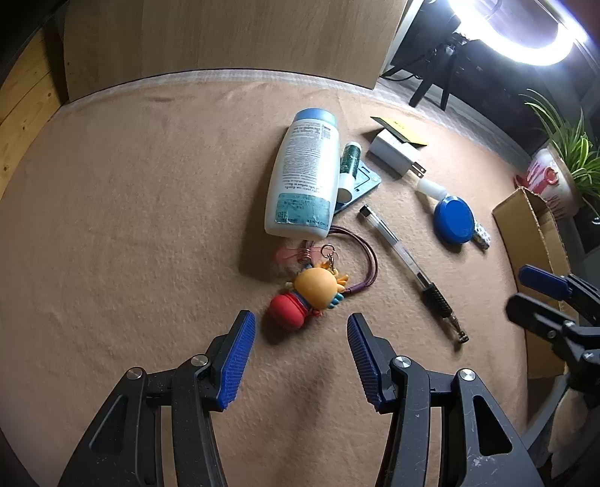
whats closer to the camera the spot at pixel column 458, row 130 or the spot at pixel column 181, row 224
Return JSON.
Answer:
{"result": "spot at pixel column 181, row 224"}
whats closer to the camera the spot at pixel column 142, row 91 or the spot at pixel column 148, row 305
Return JSON.
Answer:
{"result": "spot at pixel column 148, row 305"}
whats closer to the camera the spot at pixel column 383, row 287 or the spot at pixel column 149, row 283
Return JSON.
Answer:
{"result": "spot at pixel column 149, row 283"}
How far off is the spot at pixel column 328, row 303 from whoever took this picture in inches? Return JSON.
Answer:
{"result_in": 5.1}
Give an estimate of the distance between the spot at pixel column 181, row 224 and the spot at pixel column 328, row 303. Report lengths in inches. Return JSON.
Answer:
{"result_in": 4.4}
Estimate, in the real 3D scene, the distance from the spot at pixel column 383, row 287 to the spot at pixel column 458, row 130. Report lengths in inches. Return JSON.
Answer:
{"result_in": 17.0}
What distance separates the spot at pixel column 149, row 283 from the spot at pixel column 142, row 91 in inches? Return JSON.
Answer:
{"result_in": 11.0}
